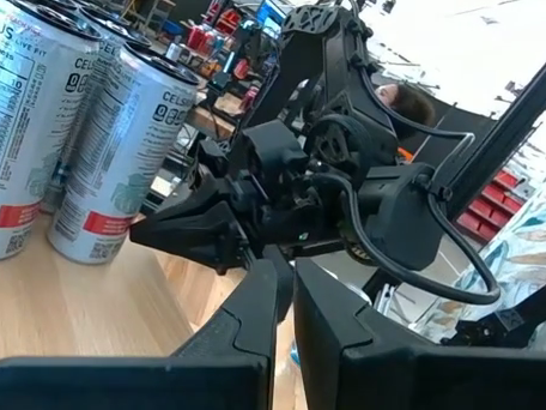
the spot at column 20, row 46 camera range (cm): 18.1
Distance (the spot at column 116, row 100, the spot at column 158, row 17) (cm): 551.2
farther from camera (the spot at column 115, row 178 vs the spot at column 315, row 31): spot at column 315, row 31
